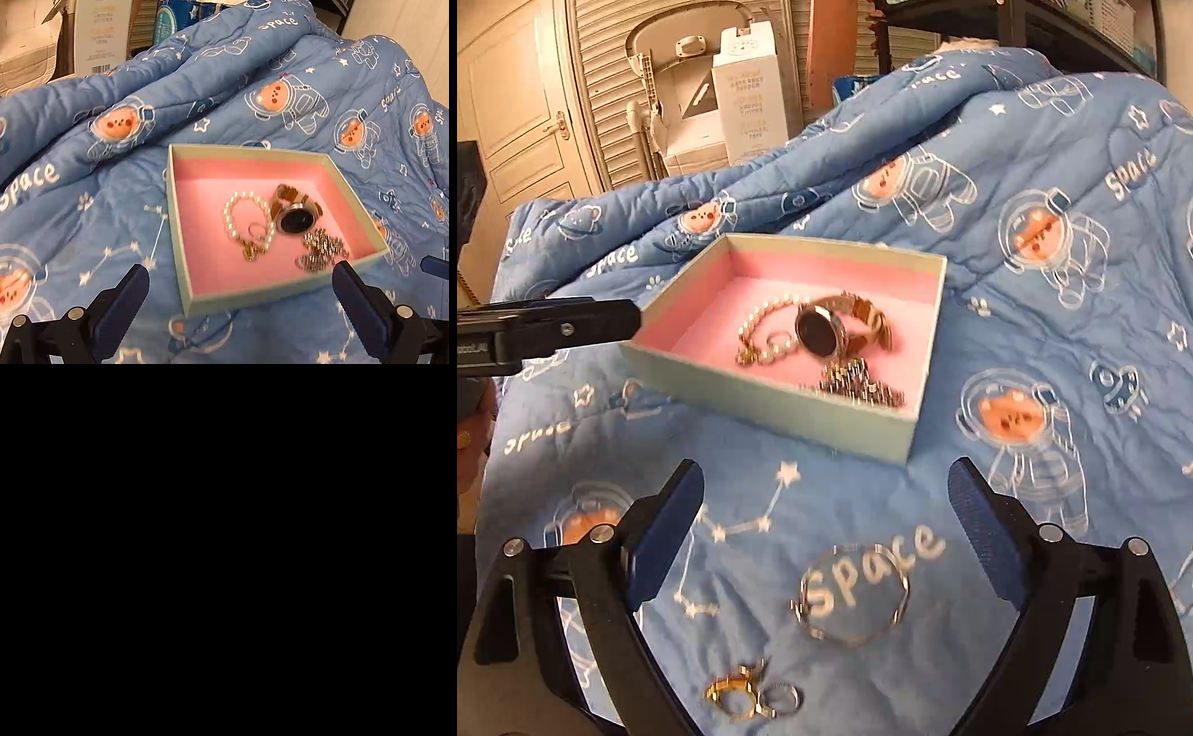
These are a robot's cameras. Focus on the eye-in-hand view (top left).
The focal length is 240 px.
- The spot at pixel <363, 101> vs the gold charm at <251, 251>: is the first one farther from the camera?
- Yes
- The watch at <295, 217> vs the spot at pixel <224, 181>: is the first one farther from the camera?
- No
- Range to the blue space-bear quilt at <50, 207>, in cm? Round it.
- Approximately 17 cm
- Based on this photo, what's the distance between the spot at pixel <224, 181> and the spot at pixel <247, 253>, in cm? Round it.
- Approximately 9 cm
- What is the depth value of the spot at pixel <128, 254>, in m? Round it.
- Approximately 0.18 m
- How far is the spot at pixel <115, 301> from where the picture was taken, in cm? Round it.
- Approximately 7 cm
